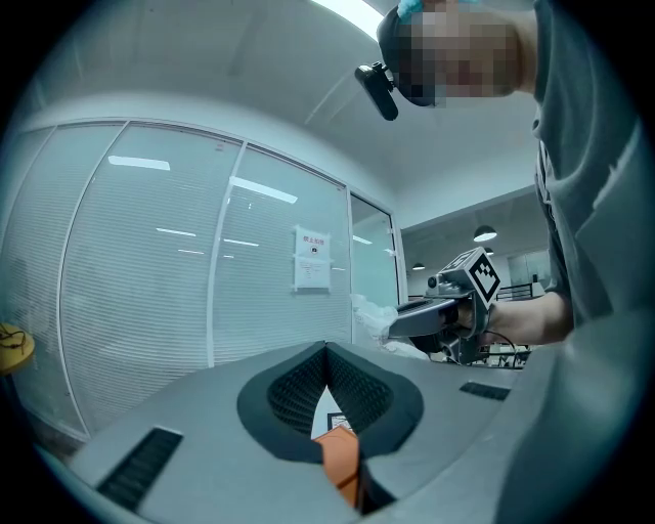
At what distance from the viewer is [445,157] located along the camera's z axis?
1668mm

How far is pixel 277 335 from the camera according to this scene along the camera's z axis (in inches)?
36.63

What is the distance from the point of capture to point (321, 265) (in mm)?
1233

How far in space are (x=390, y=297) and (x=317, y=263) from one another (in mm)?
1169

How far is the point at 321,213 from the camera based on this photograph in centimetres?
133.8

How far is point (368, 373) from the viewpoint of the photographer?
0.062 meters

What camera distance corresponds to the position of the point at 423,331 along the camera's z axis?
157 mm

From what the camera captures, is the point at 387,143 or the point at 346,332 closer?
the point at 346,332

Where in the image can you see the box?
[342, 460]

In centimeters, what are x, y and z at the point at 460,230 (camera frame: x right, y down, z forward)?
(395.5, -91.0, 375.5)

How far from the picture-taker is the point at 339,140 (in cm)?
172.7

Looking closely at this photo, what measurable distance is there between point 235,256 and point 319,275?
622 millimetres

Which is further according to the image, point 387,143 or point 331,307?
point 387,143

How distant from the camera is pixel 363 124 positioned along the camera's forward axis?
1.683 meters

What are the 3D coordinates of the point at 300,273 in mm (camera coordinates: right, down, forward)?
(-200, 92, 1107)

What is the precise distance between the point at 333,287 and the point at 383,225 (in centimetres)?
127.6

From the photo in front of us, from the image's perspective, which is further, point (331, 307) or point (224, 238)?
point (331, 307)

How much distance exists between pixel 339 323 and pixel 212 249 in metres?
1.082
